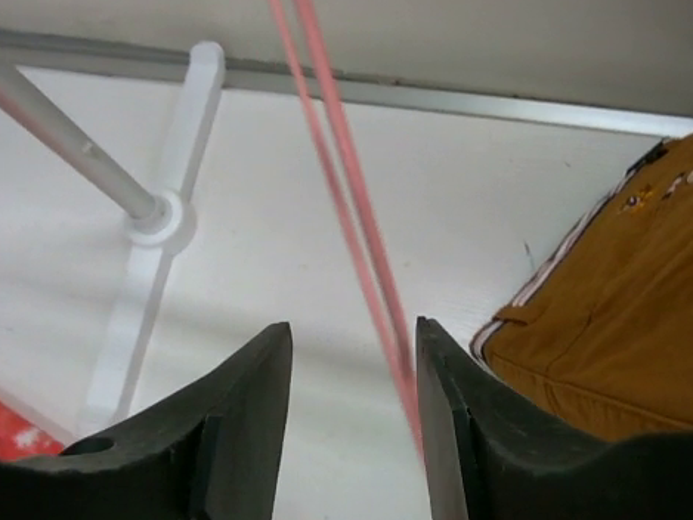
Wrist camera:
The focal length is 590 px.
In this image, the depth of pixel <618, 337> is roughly 0.247 m.
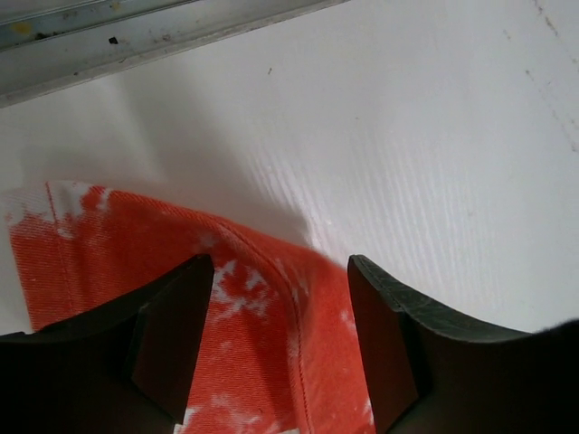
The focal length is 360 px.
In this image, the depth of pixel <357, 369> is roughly 0.184 m.
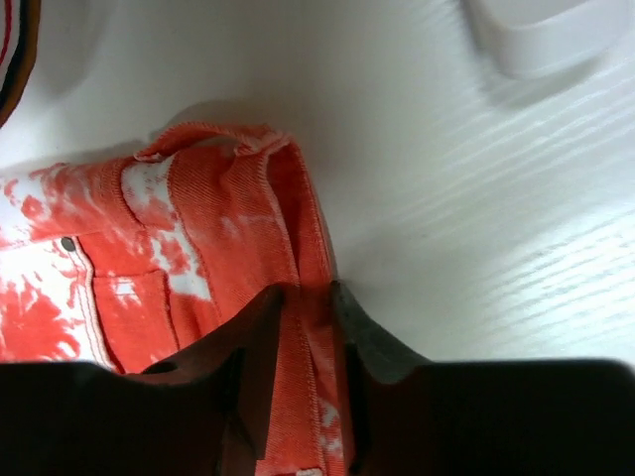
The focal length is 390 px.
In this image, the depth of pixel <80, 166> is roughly 0.152 m.
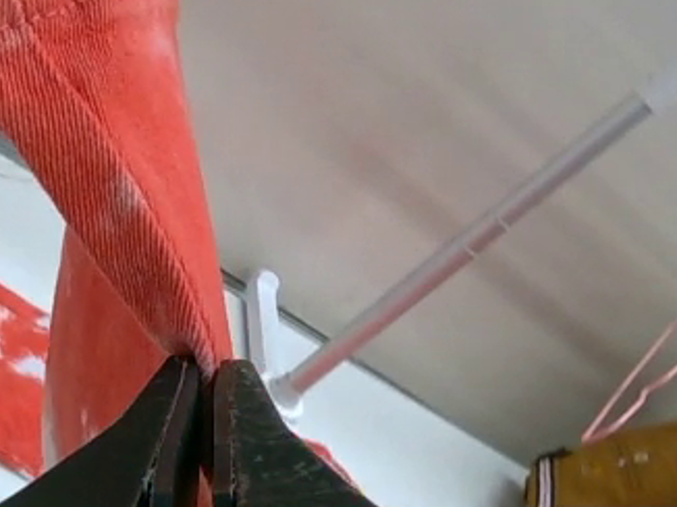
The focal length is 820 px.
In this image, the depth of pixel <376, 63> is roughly 0.813 m.
